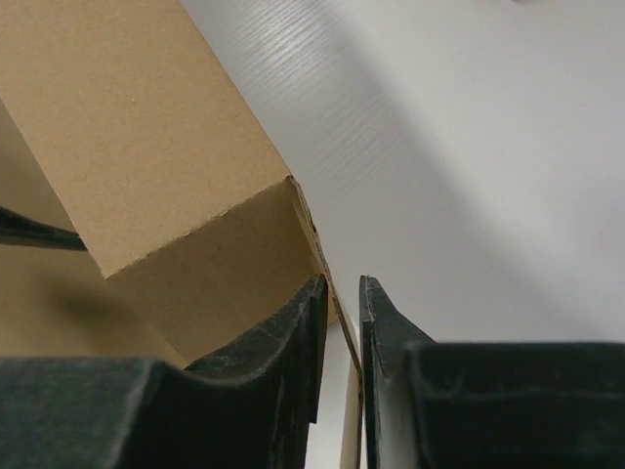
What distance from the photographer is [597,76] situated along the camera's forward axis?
1.001 feet

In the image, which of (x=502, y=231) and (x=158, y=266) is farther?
(x=502, y=231)

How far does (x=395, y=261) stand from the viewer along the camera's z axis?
0.306 metres

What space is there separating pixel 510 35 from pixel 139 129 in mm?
305

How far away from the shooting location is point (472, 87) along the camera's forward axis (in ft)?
1.029

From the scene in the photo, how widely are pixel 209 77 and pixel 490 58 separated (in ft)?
0.868

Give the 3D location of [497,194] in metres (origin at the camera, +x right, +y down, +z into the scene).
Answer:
(0.138, -0.030, 0.303)

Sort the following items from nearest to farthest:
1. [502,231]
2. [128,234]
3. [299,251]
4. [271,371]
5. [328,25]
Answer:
[271,371] < [128,234] < [299,251] < [502,231] < [328,25]

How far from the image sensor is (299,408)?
0.083 metres

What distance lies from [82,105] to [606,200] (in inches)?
13.07

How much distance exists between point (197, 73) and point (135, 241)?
0.178 feet

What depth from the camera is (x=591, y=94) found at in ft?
0.998

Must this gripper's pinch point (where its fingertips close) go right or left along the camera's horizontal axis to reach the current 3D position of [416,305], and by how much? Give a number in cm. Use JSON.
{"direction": "right", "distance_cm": 6.4}

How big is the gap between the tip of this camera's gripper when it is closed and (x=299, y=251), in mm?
20

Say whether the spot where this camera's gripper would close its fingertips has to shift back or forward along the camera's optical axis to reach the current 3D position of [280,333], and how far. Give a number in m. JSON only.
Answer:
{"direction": "back", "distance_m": 0.057}

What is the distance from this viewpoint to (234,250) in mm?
132

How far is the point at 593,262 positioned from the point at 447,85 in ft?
0.565

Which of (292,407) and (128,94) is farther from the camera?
(128,94)

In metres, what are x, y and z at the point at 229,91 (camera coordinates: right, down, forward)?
(-0.025, -0.043, 0.131)

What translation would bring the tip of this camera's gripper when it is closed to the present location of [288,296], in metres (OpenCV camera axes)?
(-0.020, 0.006, 0.019)

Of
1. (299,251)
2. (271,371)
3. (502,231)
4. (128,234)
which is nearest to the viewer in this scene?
(271,371)

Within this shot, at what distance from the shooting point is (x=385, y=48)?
1.060 ft

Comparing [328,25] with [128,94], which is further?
[328,25]

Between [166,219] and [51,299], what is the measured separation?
252 mm

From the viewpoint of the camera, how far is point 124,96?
0.130 metres

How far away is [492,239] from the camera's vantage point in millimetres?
300

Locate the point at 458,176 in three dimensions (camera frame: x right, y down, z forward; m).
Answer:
(0.110, -0.044, 0.308)
